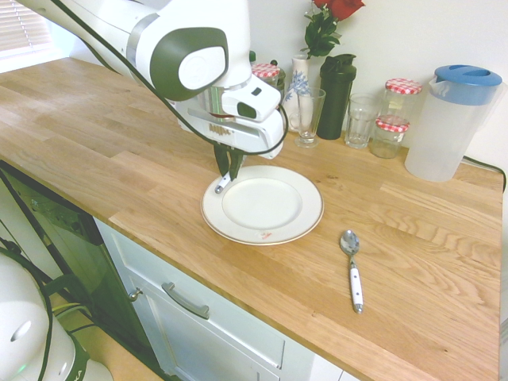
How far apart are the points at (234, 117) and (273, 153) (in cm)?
8.5
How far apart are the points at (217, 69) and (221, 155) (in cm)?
21.9
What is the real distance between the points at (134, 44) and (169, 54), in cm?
5.0
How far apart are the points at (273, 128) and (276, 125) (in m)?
0.010
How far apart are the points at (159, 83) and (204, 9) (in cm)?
9.9
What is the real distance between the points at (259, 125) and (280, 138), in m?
0.052
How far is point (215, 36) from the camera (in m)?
0.364
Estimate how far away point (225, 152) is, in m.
0.576
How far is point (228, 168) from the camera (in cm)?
61.2
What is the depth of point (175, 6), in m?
0.355
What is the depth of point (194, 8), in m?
0.354
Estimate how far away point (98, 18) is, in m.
0.376
